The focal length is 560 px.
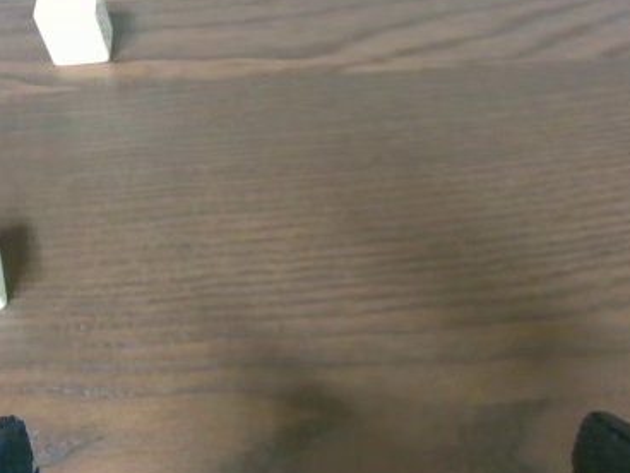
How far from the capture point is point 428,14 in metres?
0.33

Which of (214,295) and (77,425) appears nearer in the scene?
(77,425)

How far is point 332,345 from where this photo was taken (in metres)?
0.21

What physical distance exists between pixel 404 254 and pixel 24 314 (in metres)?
0.15

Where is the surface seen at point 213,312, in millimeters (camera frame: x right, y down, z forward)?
(-40, 30, 213)

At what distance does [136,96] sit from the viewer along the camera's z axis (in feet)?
0.92

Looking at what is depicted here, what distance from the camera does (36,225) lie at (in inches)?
9.25

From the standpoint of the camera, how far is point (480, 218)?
0.797ft

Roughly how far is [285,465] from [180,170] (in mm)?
139

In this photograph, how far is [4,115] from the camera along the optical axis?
0.893ft

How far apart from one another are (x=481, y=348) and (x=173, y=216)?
0.14 m

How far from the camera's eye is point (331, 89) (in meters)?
0.29

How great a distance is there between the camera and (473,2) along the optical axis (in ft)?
1.10

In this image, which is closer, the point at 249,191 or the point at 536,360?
the point at 536,360

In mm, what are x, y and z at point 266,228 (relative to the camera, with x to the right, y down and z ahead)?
(-21, -3, 237)

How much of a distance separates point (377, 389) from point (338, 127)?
5.15 inches

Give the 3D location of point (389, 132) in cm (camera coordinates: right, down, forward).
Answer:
(3.6, -5.0, 27.1)

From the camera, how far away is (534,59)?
1.001 ft

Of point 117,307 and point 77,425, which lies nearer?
point 77,425

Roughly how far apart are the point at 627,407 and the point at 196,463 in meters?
0.15

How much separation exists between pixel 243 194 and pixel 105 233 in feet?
0.20

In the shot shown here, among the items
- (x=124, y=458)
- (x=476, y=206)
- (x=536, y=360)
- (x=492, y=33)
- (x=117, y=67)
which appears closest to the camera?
(x=124, y=458)

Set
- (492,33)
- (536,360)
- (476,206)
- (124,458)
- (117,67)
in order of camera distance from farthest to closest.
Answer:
1. (492,33)
2. (117,67)
3. (476,206)
4. (536,360)
5. (124,458)
